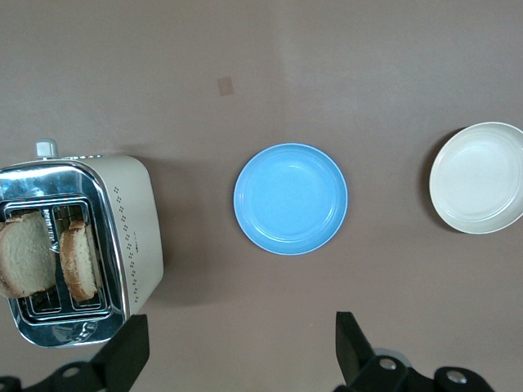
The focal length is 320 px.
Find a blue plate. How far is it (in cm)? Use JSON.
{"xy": [291, 195], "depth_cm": 56.9}
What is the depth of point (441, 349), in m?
0.636
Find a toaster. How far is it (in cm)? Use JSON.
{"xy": [104, 191], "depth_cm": 39.3}
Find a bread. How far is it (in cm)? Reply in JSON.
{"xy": [28, 263], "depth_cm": 39.0}
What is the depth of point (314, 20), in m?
0.526
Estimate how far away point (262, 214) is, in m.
0.574
